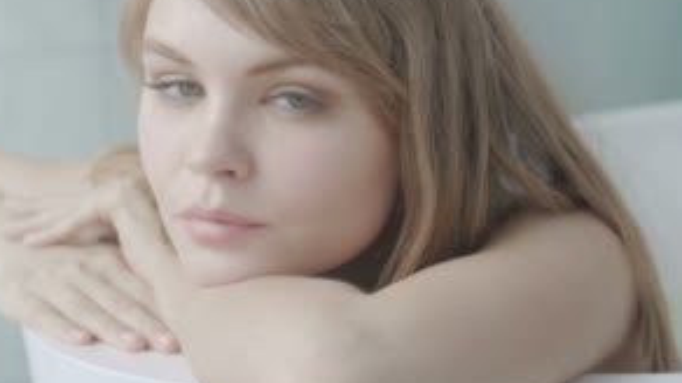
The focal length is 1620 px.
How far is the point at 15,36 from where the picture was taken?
2.33m

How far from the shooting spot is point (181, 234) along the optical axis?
100 centimetres

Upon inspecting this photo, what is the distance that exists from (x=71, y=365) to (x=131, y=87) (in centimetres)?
146

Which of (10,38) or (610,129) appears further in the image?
(10,38)

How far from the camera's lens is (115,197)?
46.6 inches

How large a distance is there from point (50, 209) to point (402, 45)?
1.32 ft

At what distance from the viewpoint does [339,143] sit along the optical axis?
963 millimetres

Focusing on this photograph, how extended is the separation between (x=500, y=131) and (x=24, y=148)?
1.43 meters

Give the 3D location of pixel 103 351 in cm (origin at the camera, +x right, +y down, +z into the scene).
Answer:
(-15, 10, 103)

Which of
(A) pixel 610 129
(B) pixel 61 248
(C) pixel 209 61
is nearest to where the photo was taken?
(C) pixel 209 61

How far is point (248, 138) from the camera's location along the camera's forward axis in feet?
3.13

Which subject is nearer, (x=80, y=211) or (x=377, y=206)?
(x=377, y=206)

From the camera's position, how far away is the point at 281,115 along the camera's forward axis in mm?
956

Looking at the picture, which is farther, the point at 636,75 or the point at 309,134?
the point at 636,75

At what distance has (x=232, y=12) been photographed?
3.08 ft

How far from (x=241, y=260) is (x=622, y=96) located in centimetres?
201

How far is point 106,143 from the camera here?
244cm

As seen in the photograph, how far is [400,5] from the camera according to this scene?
3.13 feet

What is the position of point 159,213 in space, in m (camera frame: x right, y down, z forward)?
(-0.13, 0.02, 1.13)

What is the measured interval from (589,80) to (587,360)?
1936 millimetres

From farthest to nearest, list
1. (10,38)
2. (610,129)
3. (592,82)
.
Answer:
(592,82), (10,38), (610,129)

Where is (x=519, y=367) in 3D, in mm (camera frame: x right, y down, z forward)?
(98, 96, 890)

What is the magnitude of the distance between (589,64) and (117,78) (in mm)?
871
